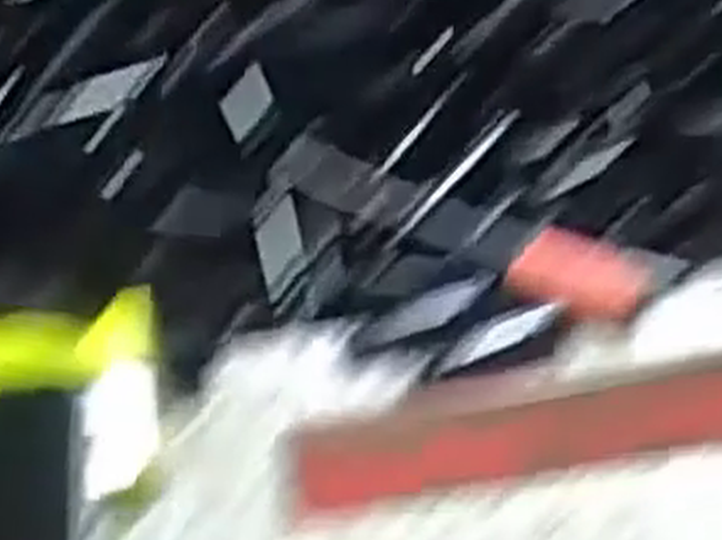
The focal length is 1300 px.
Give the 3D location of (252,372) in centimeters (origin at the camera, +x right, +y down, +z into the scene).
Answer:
(-4.5, 4.3, 54.6)

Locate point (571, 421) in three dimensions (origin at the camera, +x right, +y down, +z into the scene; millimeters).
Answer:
(81, 58, 493)

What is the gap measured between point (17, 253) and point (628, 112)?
0.27m

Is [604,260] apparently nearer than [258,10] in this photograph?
Yes

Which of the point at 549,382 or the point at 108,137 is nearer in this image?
the point at 549,382

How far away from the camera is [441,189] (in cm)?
56.7

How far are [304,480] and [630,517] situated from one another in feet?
0.41

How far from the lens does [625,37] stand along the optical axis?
583 millimetres

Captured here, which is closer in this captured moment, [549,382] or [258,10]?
[549,382]

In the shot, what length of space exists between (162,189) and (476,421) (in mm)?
177

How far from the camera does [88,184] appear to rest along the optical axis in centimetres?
57.3

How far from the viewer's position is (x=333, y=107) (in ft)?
1.93

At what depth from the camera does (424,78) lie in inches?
23.12

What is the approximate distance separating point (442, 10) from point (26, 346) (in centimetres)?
23.7

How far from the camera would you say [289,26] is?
60.2 cm

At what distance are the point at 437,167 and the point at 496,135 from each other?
0.097 ft

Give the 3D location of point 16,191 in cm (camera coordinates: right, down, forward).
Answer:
(-14.8, -3.3, 57.6)

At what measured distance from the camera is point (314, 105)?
589mm

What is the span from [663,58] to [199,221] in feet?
0.72

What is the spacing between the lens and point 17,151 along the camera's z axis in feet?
1.91

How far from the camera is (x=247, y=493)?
50.5cm
